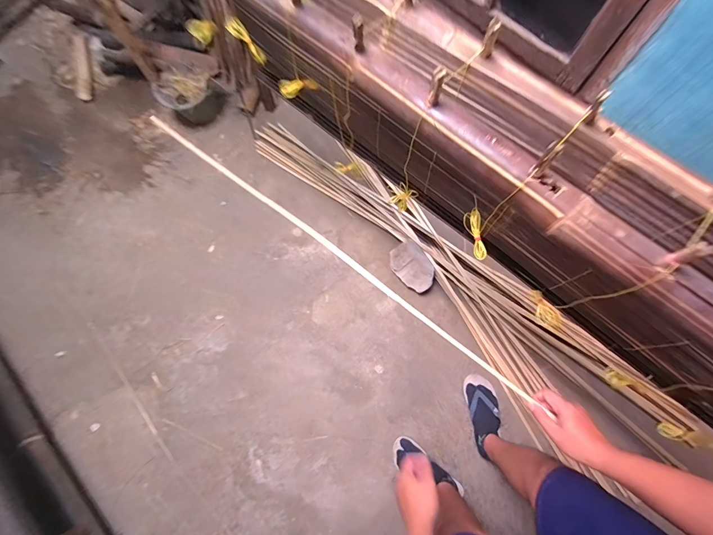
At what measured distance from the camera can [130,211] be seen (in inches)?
58.98

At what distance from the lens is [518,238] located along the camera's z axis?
2.264ft

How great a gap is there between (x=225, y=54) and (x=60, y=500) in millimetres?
1850

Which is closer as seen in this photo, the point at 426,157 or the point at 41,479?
the point at 426,157

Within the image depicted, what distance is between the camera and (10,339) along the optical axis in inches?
52.83

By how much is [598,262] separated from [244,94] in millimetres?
1670

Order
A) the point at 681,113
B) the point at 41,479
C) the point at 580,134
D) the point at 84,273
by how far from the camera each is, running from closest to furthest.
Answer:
1. the point at 580,134
2. the point at 681,113
3. the point at 41,479
4. the point at 84,273

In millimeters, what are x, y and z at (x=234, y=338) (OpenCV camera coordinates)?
(-497, 288, 1333)

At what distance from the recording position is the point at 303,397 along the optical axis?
4.020ft

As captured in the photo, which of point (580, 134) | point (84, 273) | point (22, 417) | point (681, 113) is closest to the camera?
point (580, 134)

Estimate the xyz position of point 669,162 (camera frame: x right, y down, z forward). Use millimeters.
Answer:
(416, -140, 434)

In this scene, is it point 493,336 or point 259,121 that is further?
point 259,121

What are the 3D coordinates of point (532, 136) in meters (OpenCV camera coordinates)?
(0.267, -0.199, 0.494)

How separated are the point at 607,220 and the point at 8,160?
2.454m

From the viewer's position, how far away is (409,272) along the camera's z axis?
1.254 meters

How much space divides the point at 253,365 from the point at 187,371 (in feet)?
0.891

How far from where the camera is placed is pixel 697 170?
0.695 metres

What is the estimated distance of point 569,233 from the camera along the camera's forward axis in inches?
17.15

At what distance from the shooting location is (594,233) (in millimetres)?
423

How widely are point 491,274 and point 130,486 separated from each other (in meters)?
1.538

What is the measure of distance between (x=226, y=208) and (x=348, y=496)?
1.235m

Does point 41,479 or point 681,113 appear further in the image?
point 41,479

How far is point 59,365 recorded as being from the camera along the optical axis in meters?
1.337
